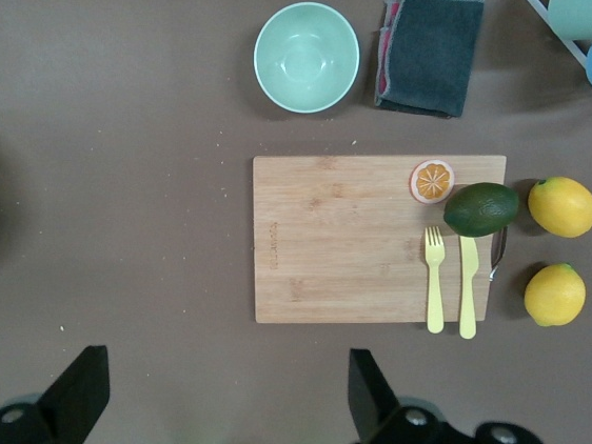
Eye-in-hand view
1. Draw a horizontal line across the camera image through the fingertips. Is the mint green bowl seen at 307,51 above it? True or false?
True
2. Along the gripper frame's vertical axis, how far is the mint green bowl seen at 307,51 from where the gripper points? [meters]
Up 0.214 meters
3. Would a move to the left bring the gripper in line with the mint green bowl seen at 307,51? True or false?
False
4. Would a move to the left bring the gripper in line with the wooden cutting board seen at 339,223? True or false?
False
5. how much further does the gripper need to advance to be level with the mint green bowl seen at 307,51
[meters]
0.360 meters
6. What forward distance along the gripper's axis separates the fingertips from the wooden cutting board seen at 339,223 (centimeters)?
38.6 centimeters
